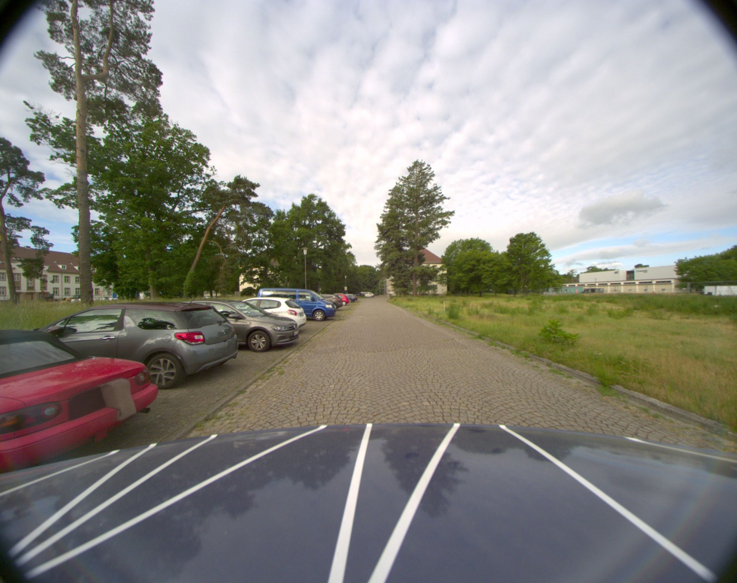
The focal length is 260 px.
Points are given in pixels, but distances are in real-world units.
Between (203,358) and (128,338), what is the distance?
118 centimetres

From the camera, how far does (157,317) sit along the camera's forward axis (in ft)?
14.9

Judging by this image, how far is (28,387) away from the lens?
2484mm

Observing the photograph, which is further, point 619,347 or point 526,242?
point 526,242

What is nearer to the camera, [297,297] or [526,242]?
[297,297]

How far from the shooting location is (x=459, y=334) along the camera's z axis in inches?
402

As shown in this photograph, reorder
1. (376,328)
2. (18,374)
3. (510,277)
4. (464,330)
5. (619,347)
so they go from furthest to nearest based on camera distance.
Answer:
(510,277) → (376,328) → (464,330) → (619,347) → (18,374)

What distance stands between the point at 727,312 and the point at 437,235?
135 ft

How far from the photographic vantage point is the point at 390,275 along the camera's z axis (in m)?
58.3

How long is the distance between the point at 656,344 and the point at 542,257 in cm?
4214

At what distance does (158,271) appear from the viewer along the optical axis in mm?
35418

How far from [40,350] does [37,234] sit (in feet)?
172

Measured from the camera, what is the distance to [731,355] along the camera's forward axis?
6102 millimetres

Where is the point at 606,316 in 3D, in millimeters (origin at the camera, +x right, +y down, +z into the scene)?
(11417, 1083, 12468)

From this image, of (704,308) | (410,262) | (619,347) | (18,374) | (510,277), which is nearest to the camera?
(18,374)

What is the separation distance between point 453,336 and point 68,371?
947 cm

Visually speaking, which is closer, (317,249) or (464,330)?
(464,330)

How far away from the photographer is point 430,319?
16003 mm

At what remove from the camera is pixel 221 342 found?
5.14 metres

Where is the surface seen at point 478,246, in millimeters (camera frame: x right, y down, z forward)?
(30425, -13336, 72719)

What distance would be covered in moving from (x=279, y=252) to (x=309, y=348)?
5212cm

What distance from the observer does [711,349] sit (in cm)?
660

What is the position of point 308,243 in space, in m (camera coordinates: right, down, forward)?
(-15.79, -13.03, 66.60)
